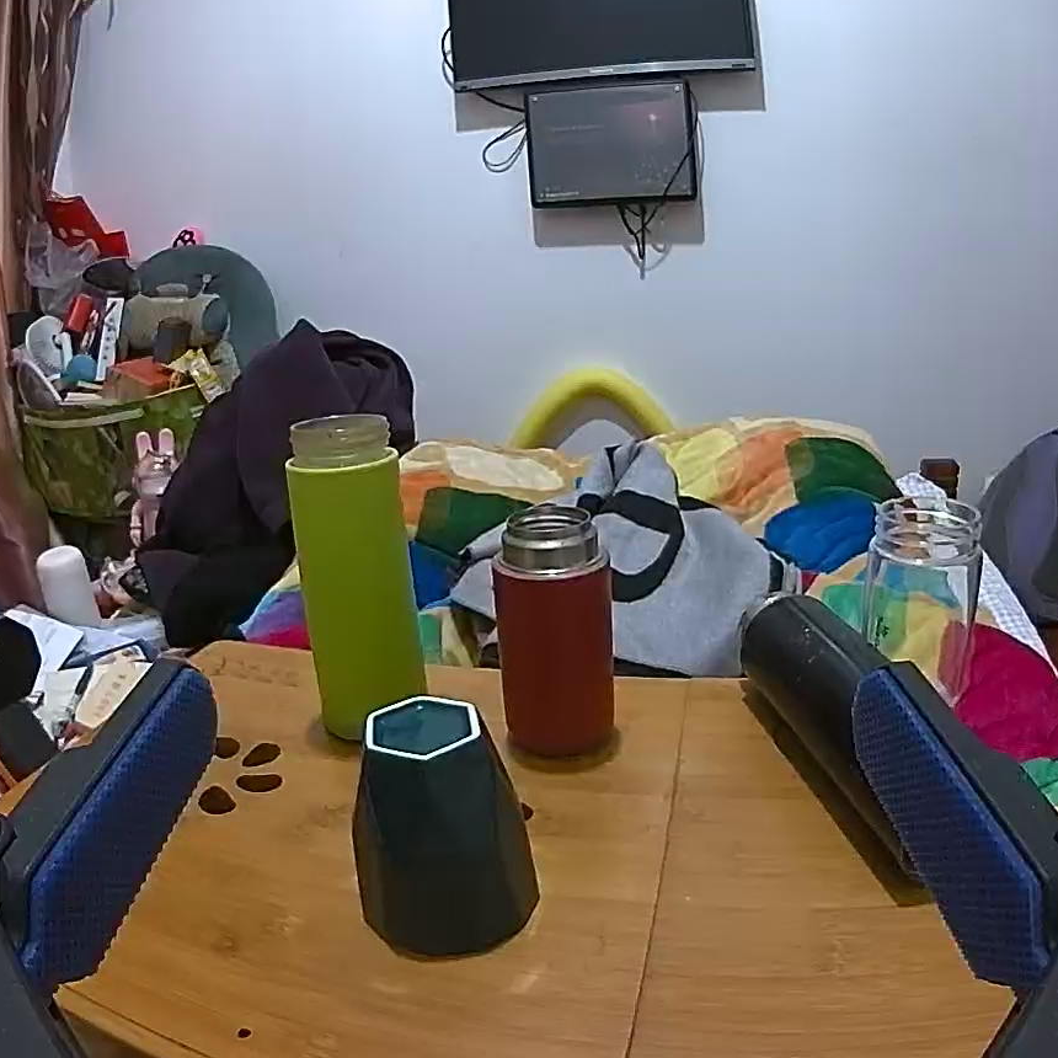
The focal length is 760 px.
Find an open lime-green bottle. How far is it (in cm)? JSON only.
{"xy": [354, 580], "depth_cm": 39.5}
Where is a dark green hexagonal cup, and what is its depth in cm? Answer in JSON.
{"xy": [442, 842], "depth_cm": 24.7}
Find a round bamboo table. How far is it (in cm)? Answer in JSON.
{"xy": [741, 979], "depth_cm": 23.0}
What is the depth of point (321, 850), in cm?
31.6
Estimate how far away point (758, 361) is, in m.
1.832
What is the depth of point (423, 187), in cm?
189.0
